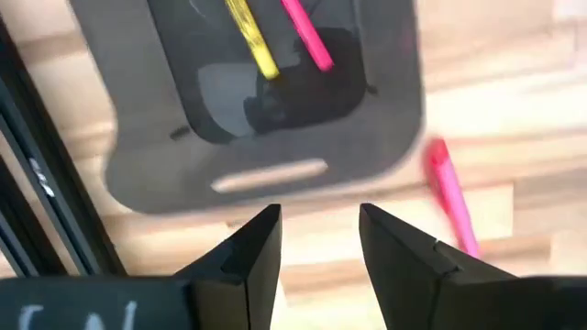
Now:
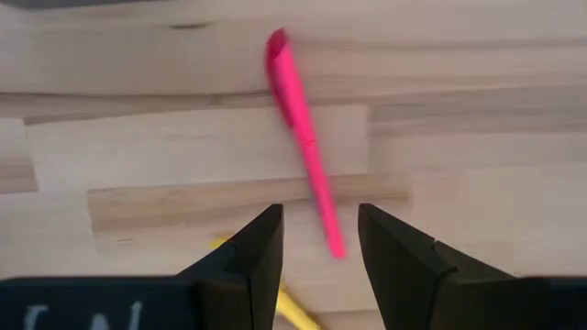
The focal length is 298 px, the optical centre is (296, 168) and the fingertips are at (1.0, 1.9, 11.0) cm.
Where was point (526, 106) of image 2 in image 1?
out of view
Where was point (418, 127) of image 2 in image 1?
[565, 197]
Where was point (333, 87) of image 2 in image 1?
[482, 174]
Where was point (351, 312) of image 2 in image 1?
out of view
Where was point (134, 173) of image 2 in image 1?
[316, 253]
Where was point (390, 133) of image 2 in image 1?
[533, 205]
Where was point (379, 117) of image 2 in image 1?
[523, 193]
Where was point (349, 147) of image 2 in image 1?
[496, 218]
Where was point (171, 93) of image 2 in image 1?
[343, 194]
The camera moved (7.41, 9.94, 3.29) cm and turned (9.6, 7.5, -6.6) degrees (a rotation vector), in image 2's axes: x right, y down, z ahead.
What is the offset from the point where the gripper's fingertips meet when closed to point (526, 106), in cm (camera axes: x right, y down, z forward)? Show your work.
Same point in image 1: out of view, so can't triangulate
Depth by eye ≈ 18.2 cm
Right of the camera ≈ 14.3 cm
Down from the camera ≈ -3.8 cm
Offset = (right, down, depth) - fingertips = (14.3, -3.8, 18.2) - (1.0, 1.9, 11.0) = (13.3, -5.7, 7.2) cm
Would the fingertips close on that exact spot? no
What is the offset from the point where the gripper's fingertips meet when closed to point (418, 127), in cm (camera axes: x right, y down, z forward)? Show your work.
Same point in image 1: (565, 197)
Lens distortion: small
Without the rotation = (565, 197) rotated by (-9.6, -7.5, 6.6) degrees = (502, 270)
Shift in y = 270 - 127 = 143 px
Pixels from centre = 270 - 168 = 102 px
Depth = (focal length × move down - pixels from centre × move ahead) / shift = (298 × 9.94 - 102 × 3.29) / 143 = (2962.12 - 335.58) / 143 = 2626.54 / 143 = 18.4 cm
Right of the camera = (x - centre x) × depth / focal length = (418 - 296) × 18.4 / 298 = 7.5 cm
Down from the camera = (y - centre y) × depth / focal length = (127 - 168) × 18.4 / 298 = -2.5 cm
Offset = (right, down, depth) - fingertips = (7.5, -2.5, 18.4) - (1.0, 1.9, 11.0) = (6.5, -4.4, 7.4) cm
Would the fingertips close on that exact spot? no
